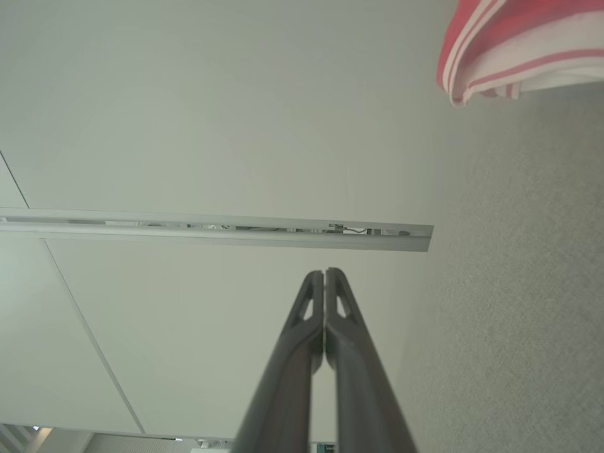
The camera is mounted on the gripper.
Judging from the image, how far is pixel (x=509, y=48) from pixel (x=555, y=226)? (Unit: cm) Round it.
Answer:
about 10 cm
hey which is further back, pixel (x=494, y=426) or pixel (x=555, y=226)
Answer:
pixel (x=494, y=426)
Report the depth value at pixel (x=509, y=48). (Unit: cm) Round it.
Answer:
about 14 cm
